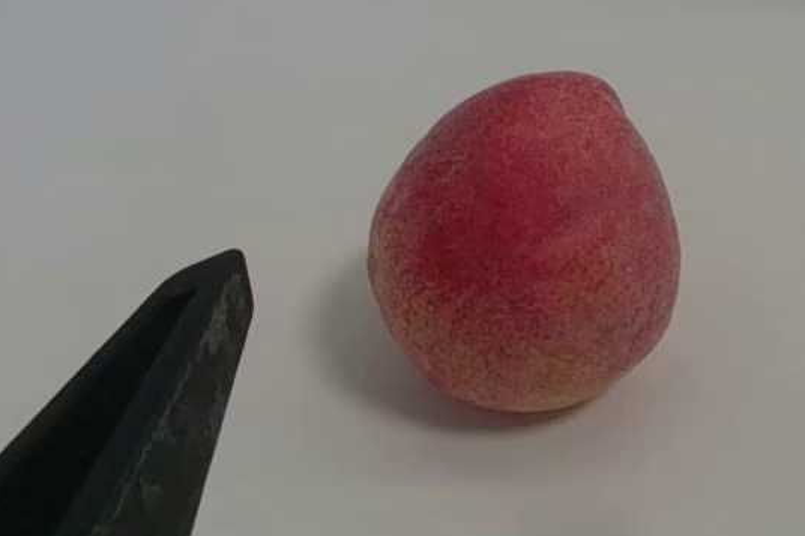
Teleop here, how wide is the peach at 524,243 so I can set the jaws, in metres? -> 0.069 m
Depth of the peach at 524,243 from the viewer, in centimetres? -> 19.7 cm
